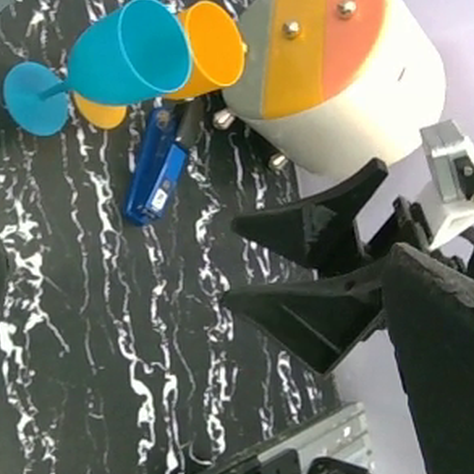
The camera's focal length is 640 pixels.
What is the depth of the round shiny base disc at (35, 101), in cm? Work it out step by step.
Physical span ≈ 7.3 cm
Edge pixels: (35, 63), (35, 135)
Span in the image = 135 - 63 = 72 px
Distance = focal length · physical span / span in the image = 640 · 7.3 / 72 = 64.9 cm
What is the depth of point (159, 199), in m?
0.672
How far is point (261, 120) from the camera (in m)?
0.764
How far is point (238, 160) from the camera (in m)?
0.860
